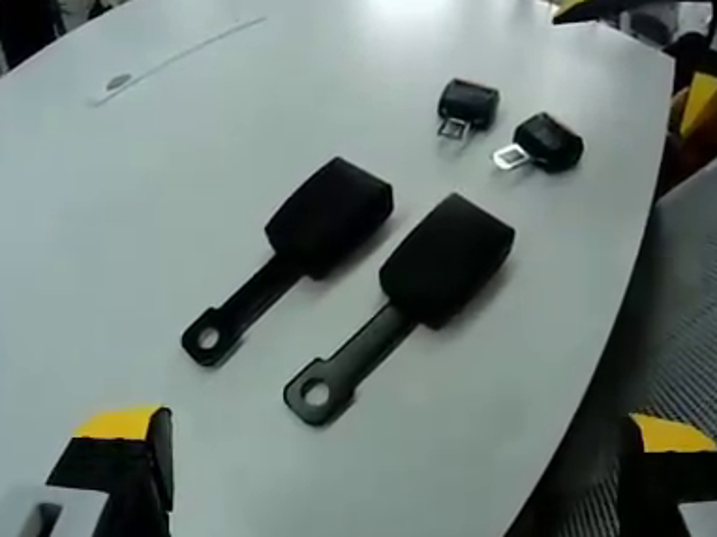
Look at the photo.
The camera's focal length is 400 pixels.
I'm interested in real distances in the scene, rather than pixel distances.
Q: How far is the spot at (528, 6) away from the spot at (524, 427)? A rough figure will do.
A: approximately 28in
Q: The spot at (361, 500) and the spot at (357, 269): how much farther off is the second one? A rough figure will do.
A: approximately 3in
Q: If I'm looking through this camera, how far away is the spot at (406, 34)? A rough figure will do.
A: approximately 17in
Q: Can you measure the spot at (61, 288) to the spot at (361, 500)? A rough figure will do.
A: approximately 9in
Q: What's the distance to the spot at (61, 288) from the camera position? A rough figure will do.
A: approximately 9in
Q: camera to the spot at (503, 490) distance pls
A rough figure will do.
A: approximately 6in
